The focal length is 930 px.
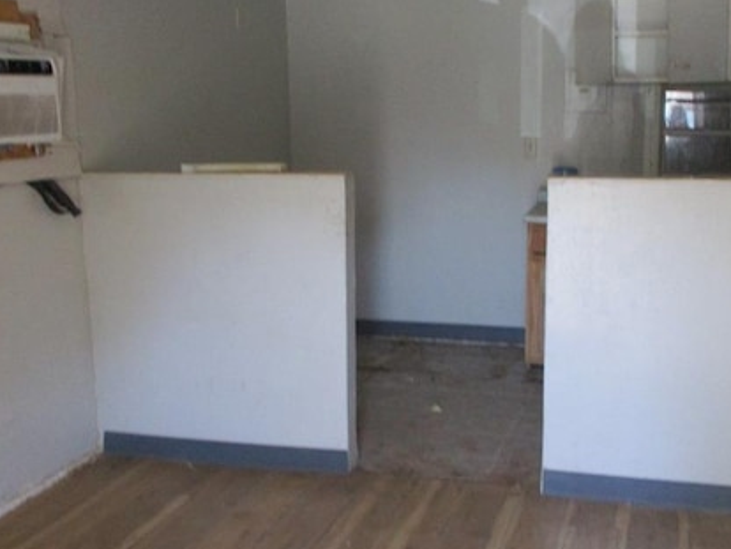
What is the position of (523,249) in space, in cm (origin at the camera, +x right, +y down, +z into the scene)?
(90, -14, 522)

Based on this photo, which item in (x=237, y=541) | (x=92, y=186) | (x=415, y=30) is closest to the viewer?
(x=237, y=541)

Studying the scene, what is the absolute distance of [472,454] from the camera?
3.70m

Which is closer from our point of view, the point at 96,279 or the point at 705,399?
the point at 705,399

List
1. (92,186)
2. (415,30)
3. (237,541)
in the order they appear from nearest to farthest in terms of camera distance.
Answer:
(237,541) < (92,186) < (415,30)

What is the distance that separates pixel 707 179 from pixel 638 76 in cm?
185

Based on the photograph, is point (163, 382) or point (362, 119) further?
point (362, 119)

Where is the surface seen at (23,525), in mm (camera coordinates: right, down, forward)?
(-1151, 847, 3179)

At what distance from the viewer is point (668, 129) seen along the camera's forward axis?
4.68 meters

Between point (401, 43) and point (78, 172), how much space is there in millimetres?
2353

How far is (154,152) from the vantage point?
13.3ft

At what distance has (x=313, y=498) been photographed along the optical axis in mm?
3342

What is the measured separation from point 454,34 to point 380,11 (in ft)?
1.51

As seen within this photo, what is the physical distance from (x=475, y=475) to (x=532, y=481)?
22 centimetres

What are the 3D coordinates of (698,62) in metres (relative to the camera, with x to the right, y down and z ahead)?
(1.63, -1.04, 4.47)

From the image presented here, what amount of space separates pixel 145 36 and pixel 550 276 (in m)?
2.02

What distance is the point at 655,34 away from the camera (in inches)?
180

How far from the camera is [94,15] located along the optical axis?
3.61 m

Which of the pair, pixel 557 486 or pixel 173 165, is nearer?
pixel 557 486

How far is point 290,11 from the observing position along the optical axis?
5.45 metres

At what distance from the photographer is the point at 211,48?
4.52 metres

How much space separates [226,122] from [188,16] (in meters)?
0.62

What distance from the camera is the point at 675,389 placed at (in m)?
3.07
